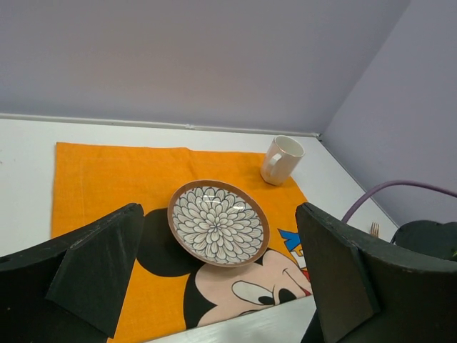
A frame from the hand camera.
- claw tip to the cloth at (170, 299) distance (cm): 33
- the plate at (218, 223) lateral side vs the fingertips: left
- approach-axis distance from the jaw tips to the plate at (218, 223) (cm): 20
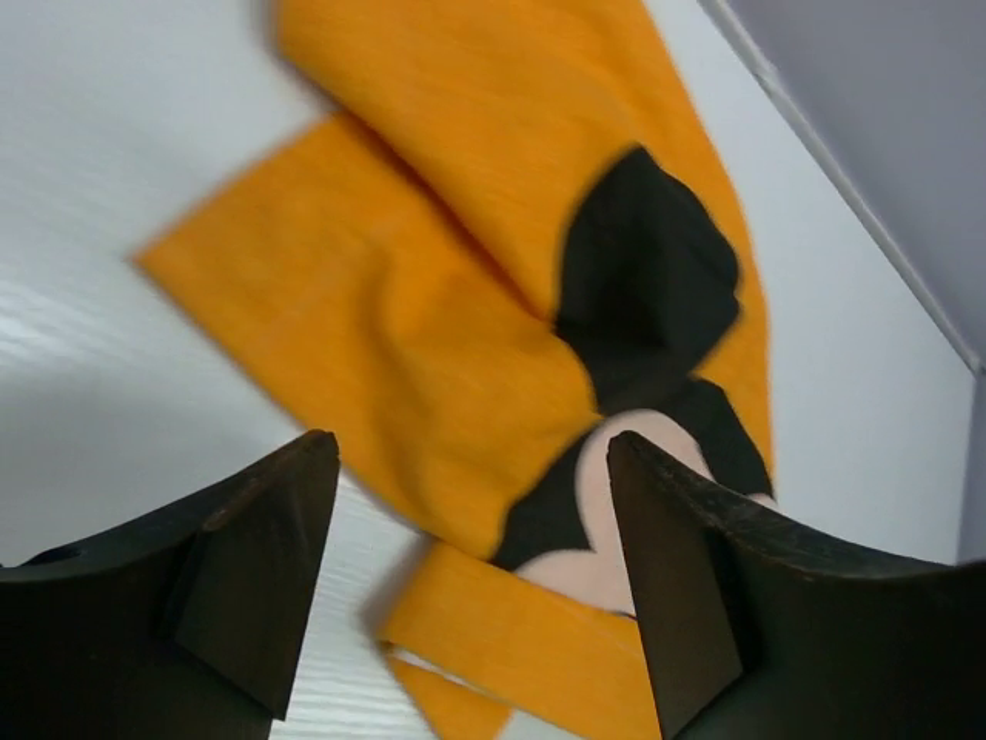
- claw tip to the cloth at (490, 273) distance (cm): 12
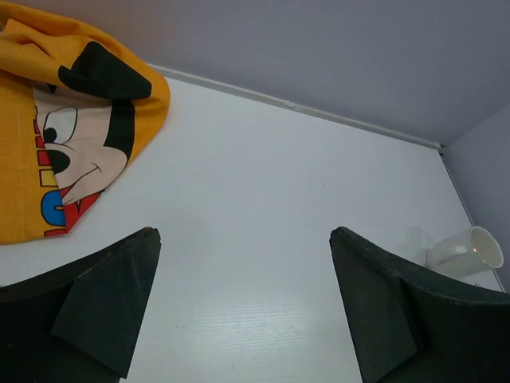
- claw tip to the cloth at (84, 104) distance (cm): 44
